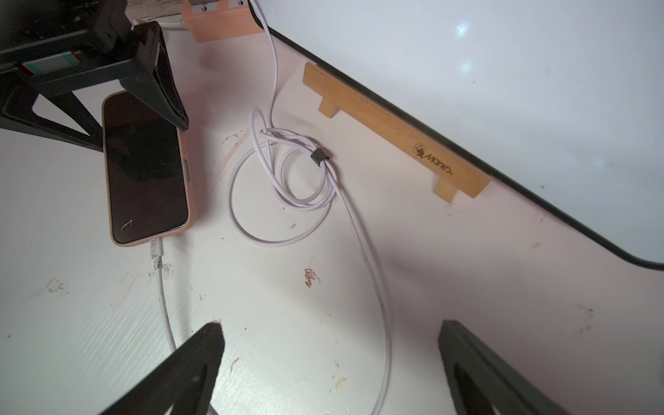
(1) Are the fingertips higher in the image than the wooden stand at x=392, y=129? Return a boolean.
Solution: False.
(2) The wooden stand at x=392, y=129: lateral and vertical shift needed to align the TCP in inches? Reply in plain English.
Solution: Move the gripper 2 inches right and 2 inches up.
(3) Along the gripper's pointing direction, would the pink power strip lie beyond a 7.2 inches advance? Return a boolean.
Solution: true
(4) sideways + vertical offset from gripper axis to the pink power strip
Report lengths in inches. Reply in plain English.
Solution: Just 6 inches left and 6 inches up.
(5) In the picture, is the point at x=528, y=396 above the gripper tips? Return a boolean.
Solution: False.
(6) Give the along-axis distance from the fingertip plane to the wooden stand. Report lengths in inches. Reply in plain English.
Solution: The wooden stand: 6 inches.
